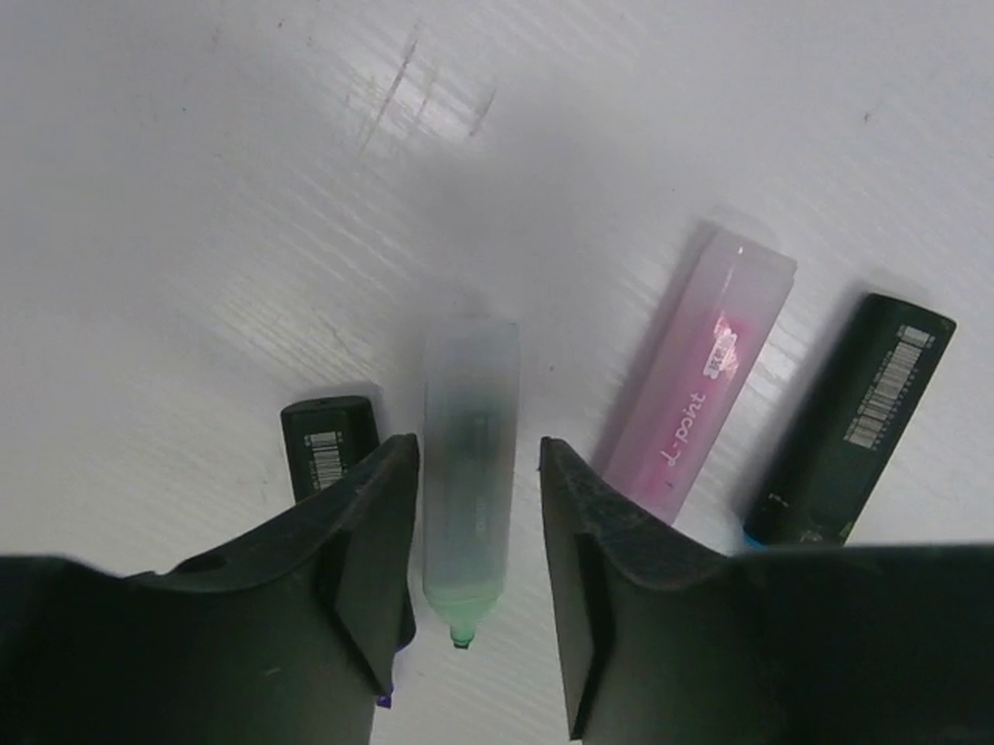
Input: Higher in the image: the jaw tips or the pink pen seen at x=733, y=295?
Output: the pink pen seen at x=733, y=295
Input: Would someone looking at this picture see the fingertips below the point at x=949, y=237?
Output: yes
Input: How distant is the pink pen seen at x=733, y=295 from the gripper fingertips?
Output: 7.3 cm
